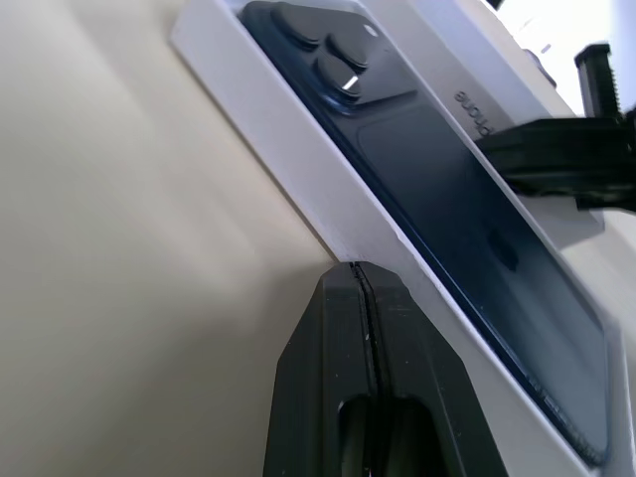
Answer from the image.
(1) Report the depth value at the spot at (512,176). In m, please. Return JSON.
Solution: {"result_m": 0.161}
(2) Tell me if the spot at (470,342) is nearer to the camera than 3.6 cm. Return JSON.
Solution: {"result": false}
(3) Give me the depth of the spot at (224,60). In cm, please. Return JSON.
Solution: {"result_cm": 10.1}
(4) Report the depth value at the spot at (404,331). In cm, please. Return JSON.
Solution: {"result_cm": 6.6}
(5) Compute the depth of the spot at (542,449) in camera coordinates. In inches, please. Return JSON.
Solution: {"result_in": 3.5}
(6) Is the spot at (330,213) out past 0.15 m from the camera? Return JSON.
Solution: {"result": false}
